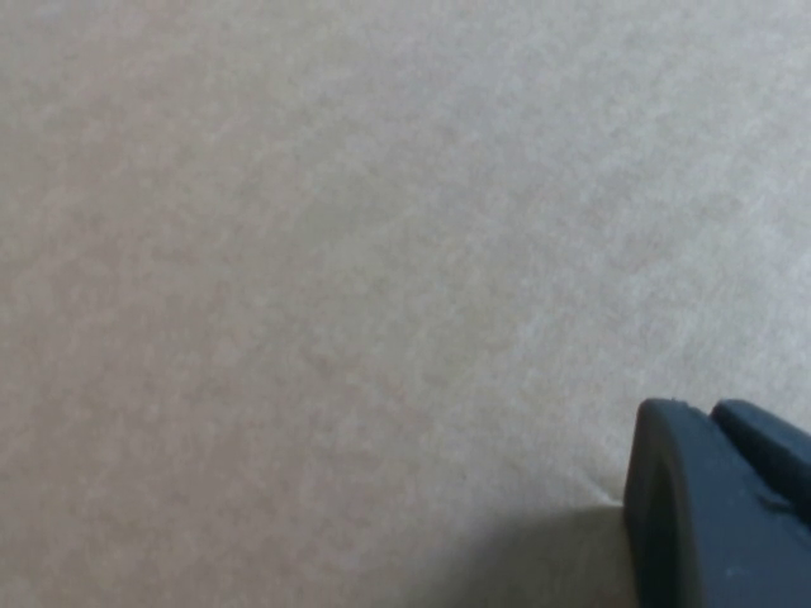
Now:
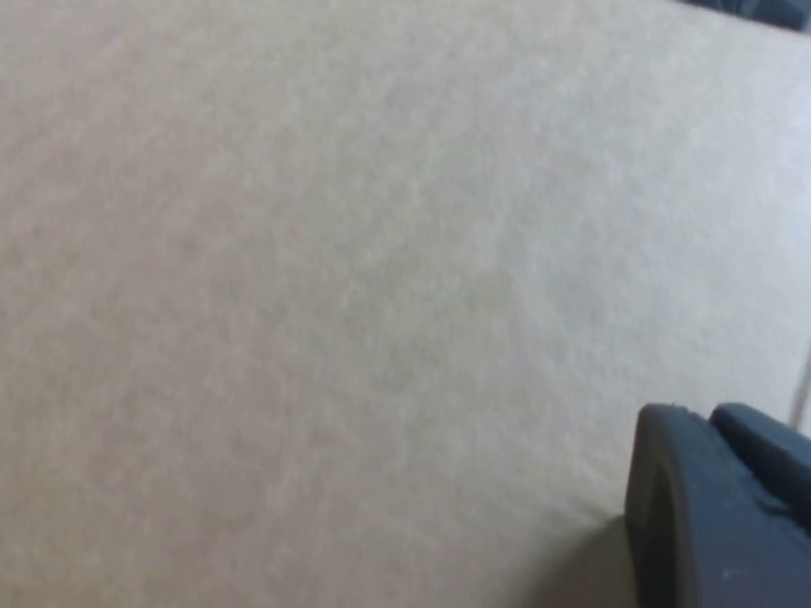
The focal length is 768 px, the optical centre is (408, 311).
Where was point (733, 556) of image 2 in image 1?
on the gripper
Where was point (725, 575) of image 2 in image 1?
on the gripper
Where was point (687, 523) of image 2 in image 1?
on the gripper
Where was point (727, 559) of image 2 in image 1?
on the gripper
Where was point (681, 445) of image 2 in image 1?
on the gripper
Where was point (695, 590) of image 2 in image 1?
on the gripper
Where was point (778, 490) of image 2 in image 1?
on the gripper
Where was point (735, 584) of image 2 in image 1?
on the gripper
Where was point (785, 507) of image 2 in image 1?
on the gripper
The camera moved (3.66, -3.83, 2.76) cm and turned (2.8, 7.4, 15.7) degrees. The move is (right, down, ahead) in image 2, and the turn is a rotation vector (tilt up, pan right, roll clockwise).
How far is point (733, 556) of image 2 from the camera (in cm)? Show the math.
Same point in image 1: it moves with the camera, so can't triangulate
Depth by eye ≈ 7.9 cm
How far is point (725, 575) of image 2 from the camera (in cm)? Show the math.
Same point in image 1: it moves with the camera, so can't triangulate
Depth by eye ≈ 7.5 cm
